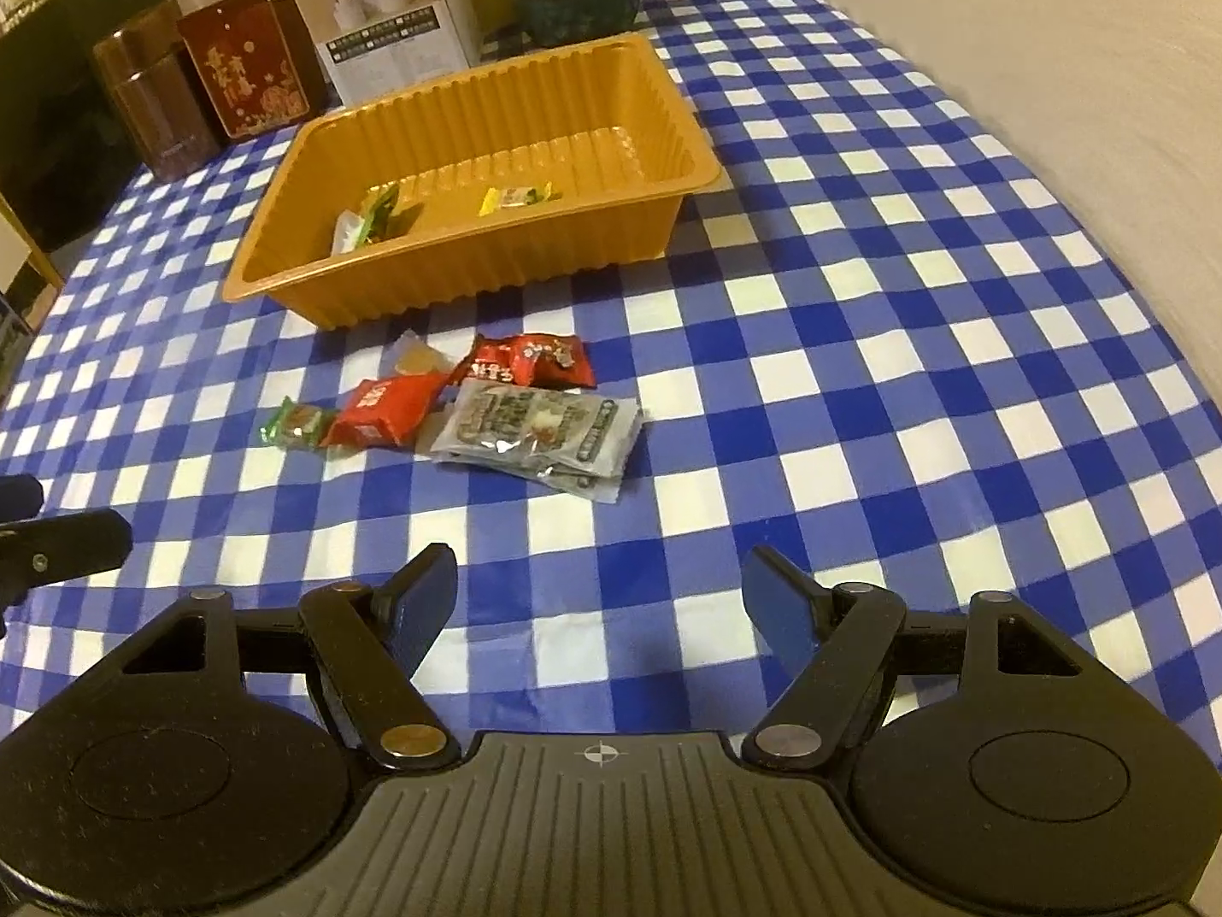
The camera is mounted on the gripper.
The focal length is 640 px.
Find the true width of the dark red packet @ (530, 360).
around 2.6 cm
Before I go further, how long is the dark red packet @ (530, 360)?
around 6.2 cm
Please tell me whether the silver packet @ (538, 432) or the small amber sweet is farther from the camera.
the small amber sweet
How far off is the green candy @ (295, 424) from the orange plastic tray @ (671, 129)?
around 25.9 cm
